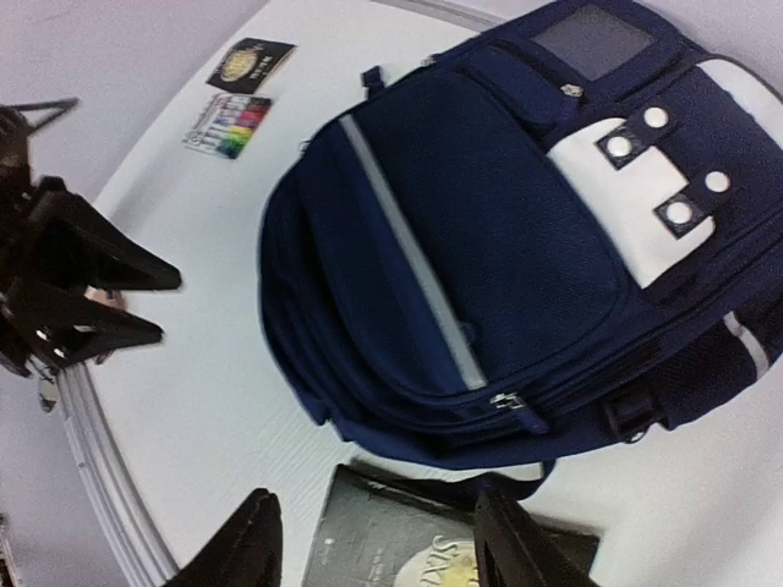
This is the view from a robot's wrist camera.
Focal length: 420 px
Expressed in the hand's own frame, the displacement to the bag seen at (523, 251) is 8 cm to the right, 1 cm up and 15 cm forward.
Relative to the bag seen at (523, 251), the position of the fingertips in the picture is lower.
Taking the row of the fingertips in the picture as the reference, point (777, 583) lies below it.
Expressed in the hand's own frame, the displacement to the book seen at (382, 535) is 0 cm to the left, 22 cm down and 12 cm forward.
